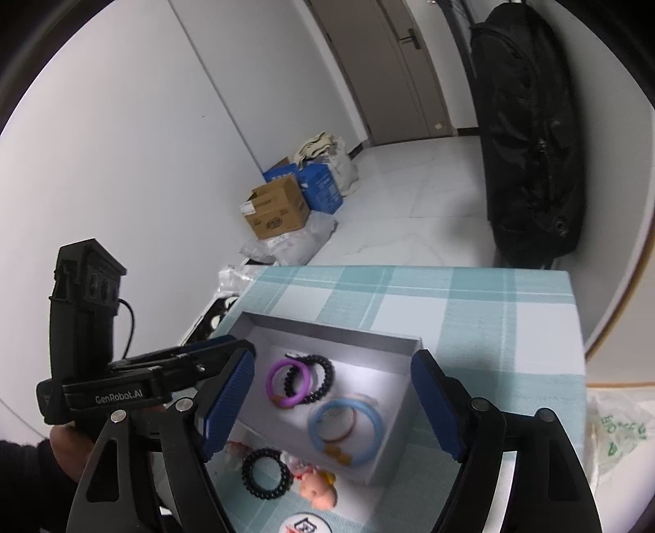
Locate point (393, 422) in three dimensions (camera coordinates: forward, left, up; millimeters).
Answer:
(118, -32, -74)

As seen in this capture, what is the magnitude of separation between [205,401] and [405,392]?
0.104m

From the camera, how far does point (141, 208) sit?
773 mm

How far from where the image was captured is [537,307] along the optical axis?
0.181 m

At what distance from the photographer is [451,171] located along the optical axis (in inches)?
52.52

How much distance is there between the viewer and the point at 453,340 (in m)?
0.204

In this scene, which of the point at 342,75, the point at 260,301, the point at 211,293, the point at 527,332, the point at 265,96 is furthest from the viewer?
the point at 342,75

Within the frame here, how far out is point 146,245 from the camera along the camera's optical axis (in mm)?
815

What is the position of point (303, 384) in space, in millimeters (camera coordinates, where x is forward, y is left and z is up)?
(210, 27, -88)

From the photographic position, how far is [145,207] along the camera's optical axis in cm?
78.4

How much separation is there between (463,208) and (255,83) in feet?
4.548

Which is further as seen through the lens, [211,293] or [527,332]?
[211,293]

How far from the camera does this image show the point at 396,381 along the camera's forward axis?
197mm

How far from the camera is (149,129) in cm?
70.7

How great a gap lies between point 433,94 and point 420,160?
77.2 centimetres

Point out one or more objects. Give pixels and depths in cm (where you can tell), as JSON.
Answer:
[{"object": "black coil hair tie", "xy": [327, 369]}, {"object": "grey box", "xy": [333, 331], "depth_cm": 19.4}, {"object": "purple bangle", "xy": [271, 384]}, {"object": "plastic bag", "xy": [614, 431]}, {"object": "light blue bangle", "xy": [379, 431]}]

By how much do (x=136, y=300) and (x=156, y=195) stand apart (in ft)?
1.453

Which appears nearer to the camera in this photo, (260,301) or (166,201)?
(260,301)
